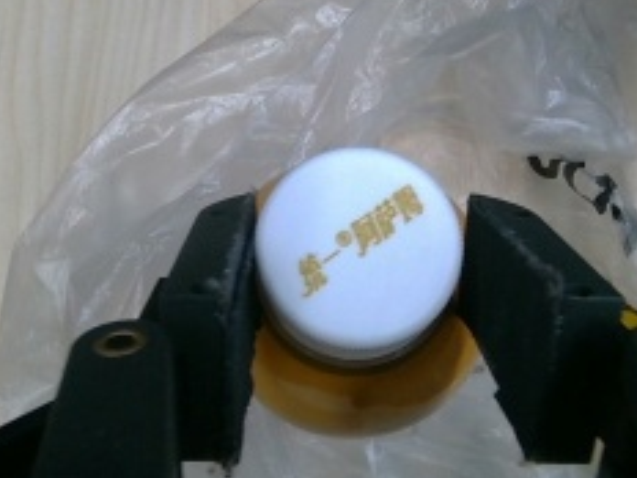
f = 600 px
the bottle at (363,350) grip opening: 2.8 centimeters
the bottle at (363,350) major axis length: 4.6 centimeters
required jaw opening for the white cap at (355,240): 3.0 centimeters
Euclidean distance the bottle at (363,350) to the white cap at (355,240): 1.6 centimeters
